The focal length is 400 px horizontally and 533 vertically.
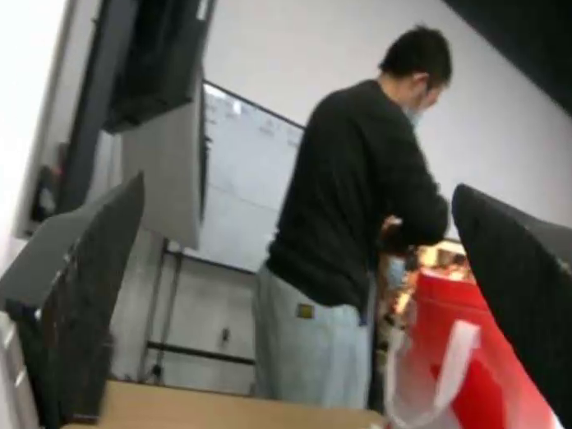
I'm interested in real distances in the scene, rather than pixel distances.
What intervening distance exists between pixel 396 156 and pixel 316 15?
235.1 centimetres

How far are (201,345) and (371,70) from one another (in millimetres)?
2245

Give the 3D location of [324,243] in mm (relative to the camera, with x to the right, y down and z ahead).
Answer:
(119, 68, 1263)

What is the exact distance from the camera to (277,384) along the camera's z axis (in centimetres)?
126.1

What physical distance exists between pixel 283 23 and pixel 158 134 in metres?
1.80

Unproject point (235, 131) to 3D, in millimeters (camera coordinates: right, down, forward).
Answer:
(-368, -452, 2894)

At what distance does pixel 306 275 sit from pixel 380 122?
1.422 ft

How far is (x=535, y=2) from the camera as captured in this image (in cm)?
438.2

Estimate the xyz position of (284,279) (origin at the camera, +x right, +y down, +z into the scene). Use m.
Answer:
(-0.004, 0.156, 1.287)

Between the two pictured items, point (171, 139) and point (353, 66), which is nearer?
point (171, 139)

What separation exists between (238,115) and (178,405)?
7.716 feet

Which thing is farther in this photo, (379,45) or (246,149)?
(379,45)

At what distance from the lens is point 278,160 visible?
3089 millimetres

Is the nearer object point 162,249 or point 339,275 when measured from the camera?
point 339,275

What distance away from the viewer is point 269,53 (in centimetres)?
312.5

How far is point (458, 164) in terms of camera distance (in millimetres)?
4115

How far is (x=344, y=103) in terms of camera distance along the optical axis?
4.385 ft

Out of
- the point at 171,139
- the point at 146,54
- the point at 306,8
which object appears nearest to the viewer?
the point at 146,54

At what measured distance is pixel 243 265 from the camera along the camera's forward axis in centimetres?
301.3

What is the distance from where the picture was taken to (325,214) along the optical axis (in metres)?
1.28

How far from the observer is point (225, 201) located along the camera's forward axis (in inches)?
114.86

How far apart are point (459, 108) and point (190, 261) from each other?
9.714 feet

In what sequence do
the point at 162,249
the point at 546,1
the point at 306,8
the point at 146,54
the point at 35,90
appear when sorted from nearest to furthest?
1. the point at 35,90
2. the point at 146,54
3. the point at 162,249
4. the point at 306,8
5. the point at 546,1
